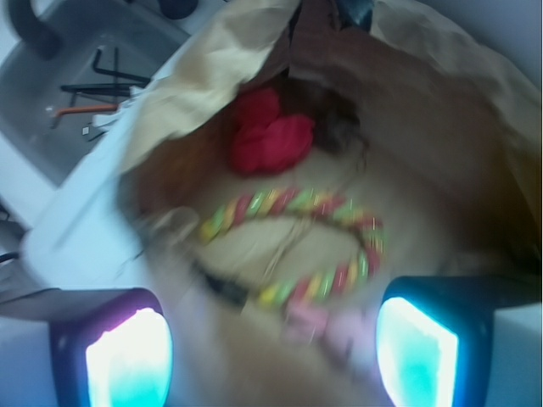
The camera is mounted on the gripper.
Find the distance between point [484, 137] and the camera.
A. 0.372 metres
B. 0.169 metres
B
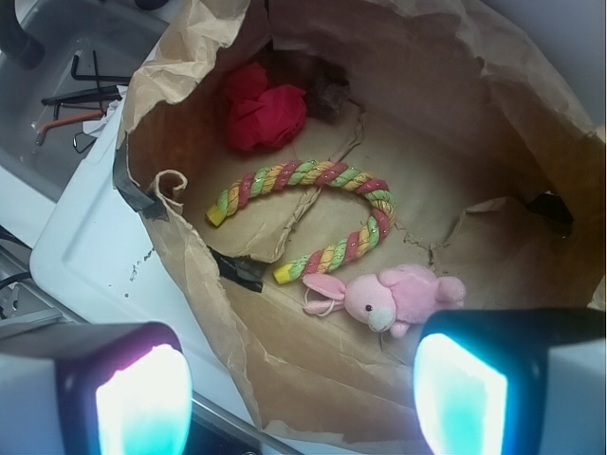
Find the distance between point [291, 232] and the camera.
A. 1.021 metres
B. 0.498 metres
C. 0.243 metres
C
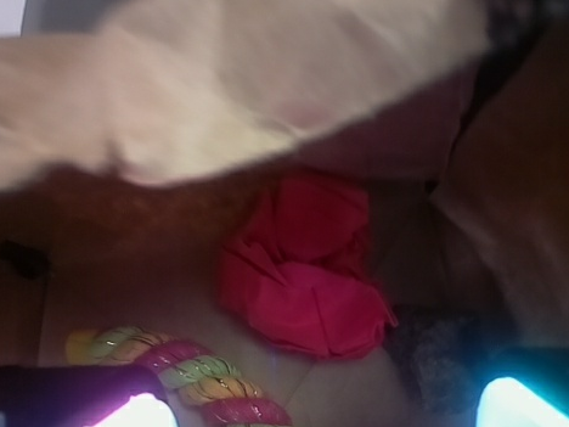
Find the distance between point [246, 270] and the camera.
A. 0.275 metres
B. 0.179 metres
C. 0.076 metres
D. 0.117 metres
D
